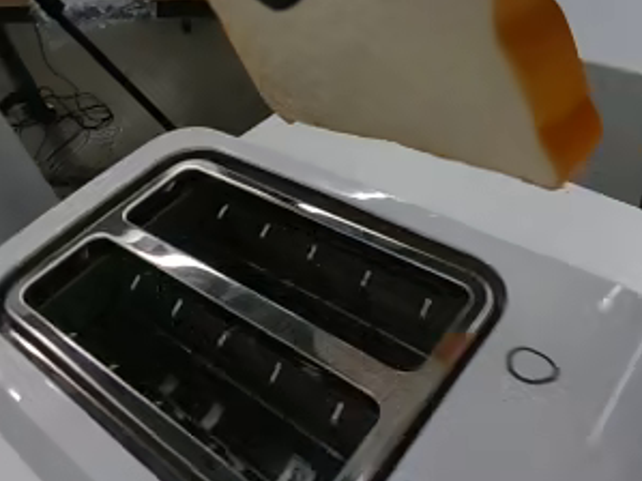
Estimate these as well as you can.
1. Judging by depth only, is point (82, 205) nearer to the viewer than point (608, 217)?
Yes
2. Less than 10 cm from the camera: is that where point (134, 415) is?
No
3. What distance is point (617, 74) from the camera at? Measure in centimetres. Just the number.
119.6
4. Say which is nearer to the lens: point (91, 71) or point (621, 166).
point (621, 166)
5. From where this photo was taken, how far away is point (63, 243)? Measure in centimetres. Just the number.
26.4
